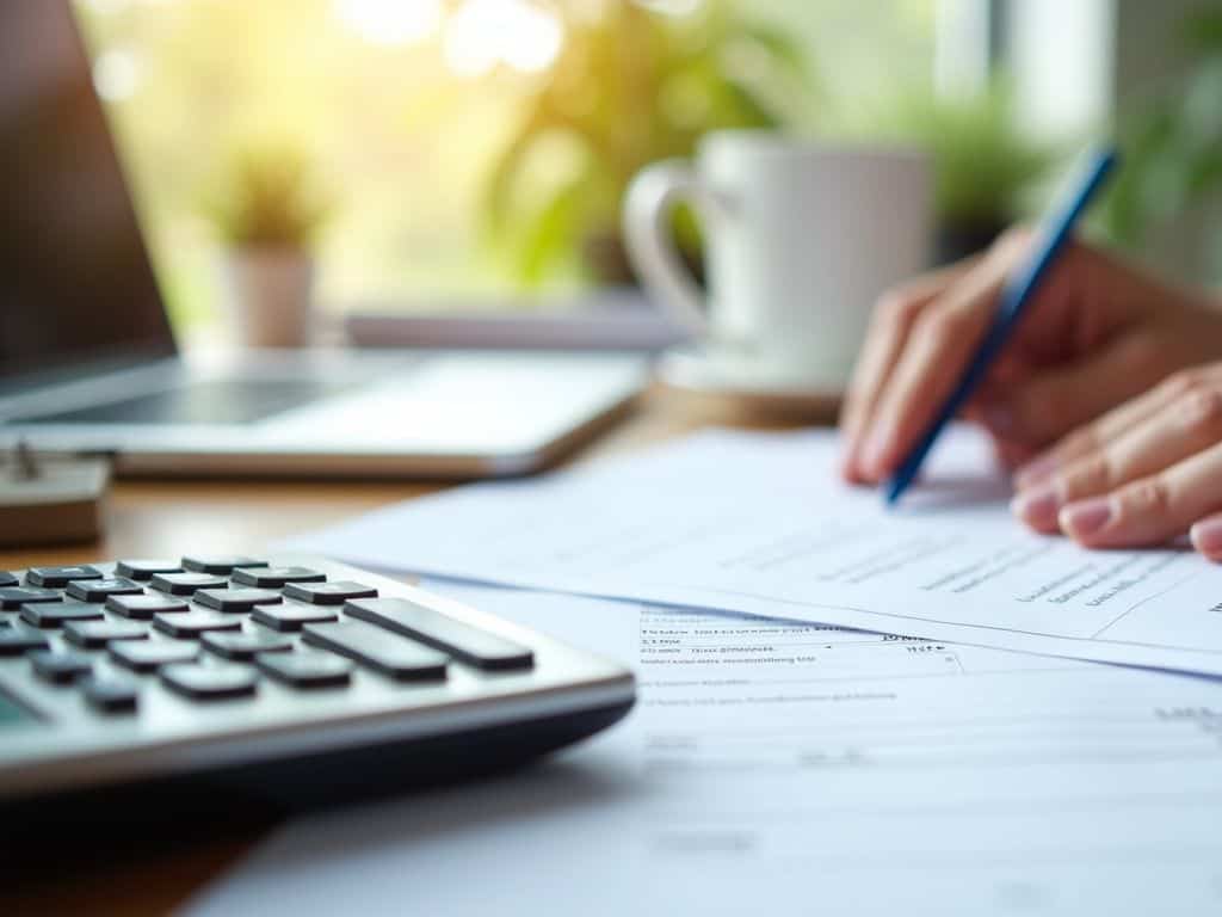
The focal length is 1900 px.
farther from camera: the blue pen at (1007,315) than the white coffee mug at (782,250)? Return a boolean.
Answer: false
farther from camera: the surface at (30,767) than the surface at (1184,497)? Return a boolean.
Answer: false
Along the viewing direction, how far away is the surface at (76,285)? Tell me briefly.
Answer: The surface at (76,285) has a depth from the camera of 66.2cm.
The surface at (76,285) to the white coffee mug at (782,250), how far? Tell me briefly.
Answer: The surface at (76,285) and the white coffee mug at (782,250) sit about 26.0cm from each other.
